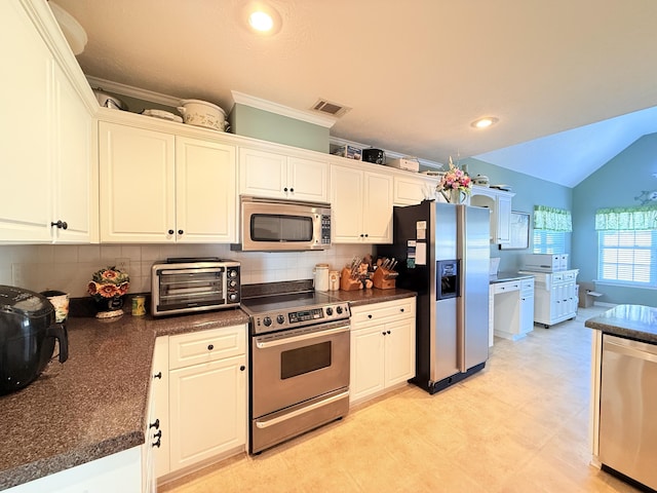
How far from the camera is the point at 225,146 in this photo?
203cm

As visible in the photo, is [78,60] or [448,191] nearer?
[78,60]

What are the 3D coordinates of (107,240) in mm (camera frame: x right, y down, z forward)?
(-1379, -35, 1665)

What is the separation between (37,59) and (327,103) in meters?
1.73

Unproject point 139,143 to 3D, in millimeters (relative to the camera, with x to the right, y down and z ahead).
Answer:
(-1236, -673, 1743)

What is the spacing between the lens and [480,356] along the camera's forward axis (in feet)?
9.63

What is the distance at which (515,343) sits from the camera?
155 inches

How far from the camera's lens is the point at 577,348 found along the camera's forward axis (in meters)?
3.75

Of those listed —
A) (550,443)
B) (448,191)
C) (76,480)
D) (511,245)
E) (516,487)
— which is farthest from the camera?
(511,245)

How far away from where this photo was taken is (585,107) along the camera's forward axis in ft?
7.47

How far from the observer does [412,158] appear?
320 centimetres

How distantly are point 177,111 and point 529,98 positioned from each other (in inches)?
112

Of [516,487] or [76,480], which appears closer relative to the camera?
[76,480]

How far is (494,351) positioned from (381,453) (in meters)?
2.58

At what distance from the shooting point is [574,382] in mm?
2832

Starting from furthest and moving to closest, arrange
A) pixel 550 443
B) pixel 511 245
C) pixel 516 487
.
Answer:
pixel 511 245, pixel 550 443, pixel 516 487

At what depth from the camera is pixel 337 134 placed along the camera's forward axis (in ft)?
9.48

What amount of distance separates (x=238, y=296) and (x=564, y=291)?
5.76m

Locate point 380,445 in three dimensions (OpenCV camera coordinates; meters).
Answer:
(0.38, 1.46, 1.96)

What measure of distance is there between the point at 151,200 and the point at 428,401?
284cm

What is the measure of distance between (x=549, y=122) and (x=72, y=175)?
371 cm

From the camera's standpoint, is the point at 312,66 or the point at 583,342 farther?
the point at 583,342

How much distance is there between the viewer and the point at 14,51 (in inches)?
32.8
